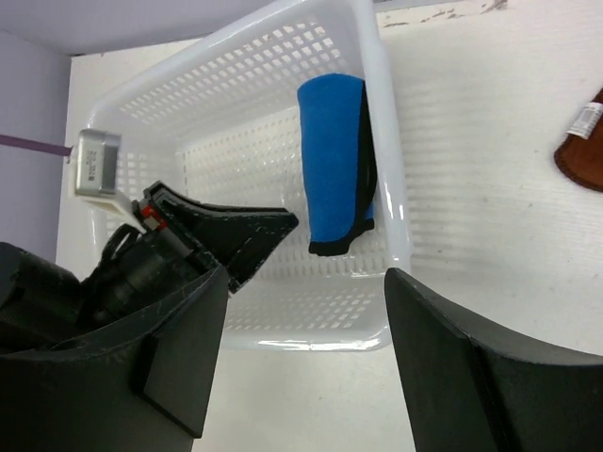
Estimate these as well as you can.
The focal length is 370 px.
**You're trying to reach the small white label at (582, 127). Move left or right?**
right

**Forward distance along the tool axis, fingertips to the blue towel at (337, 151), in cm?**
17.4

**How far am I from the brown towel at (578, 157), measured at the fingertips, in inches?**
9.5

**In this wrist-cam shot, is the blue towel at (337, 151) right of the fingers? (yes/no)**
yes

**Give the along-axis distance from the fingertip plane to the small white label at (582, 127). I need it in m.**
0.148

